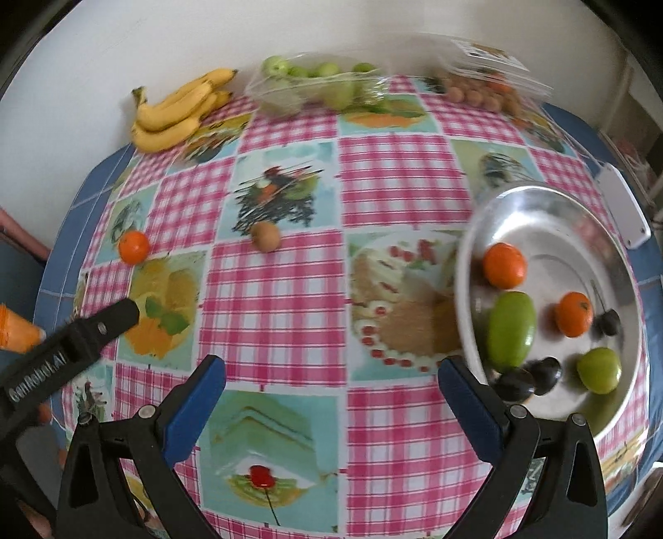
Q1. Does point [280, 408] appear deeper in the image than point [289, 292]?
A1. No.

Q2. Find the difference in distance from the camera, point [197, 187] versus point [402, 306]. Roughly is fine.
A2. 0.08m.

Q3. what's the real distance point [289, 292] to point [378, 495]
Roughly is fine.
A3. 0.16m.

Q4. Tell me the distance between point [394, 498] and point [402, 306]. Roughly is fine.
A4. 0.14m.

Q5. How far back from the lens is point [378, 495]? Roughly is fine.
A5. 0.13m.

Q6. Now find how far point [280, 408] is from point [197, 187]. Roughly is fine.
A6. 0.25m.

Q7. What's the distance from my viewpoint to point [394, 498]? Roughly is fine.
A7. 0.12m.

